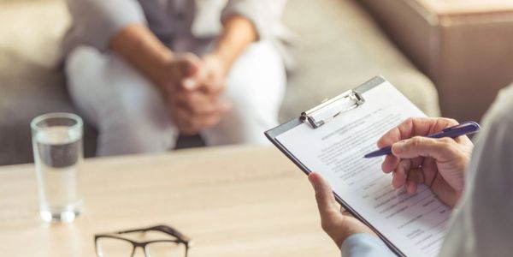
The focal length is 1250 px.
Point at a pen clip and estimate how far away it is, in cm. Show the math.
Position in the image: (463, 126)
Endpoints: (442, 129), (478, 125)
Span in pixels = sqrt((478 - 442)^2 + (129 - 125)^2) = 36 px
Real span ≈ 4.0 cm
Depth = focal length * real span / span in pixels = 1250 * 4.0 / 36 = 138.9 cm
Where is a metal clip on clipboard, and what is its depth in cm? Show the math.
Position in the image: (333, 108)
Endpoints: (303, 122), (361, 95)
Span in pixels = sqrt((361 - 303)^2 + (122 - 95)^2) = 64 px
Real span ≈ 7.3 cm
Depth = focal length * real span / span in pixels = 1250 * 7.3 / 64 = 142.6 cm
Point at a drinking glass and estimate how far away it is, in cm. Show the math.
Position in the image: (58, 164)
Endpoints: (56, 113), (61, 221)
Span in pixels = sqrt((61 - 56)^2 + (221 - 113)^2) = 108 px
Real span ≈ 14.2 cm
Depth = focal length * real span / span in pixels = 1250 * 14.2 / 108 = 164.4 cm
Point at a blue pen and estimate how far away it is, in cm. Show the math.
Position in the image: (443, 134)
Endpoints: (363, 157), (478, 124)
Span in pixels = sqrt((478 - 363)^2 + (157 - 124)^2) = 120 px
Real span ≈ 13.3 cm
Depth = focal length * real span / span in pixels = 1250 * 13.3 / 120 = 138.5 cm
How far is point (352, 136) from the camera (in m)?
1.440
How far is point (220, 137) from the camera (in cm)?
217.5
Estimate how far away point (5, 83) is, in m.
2.255
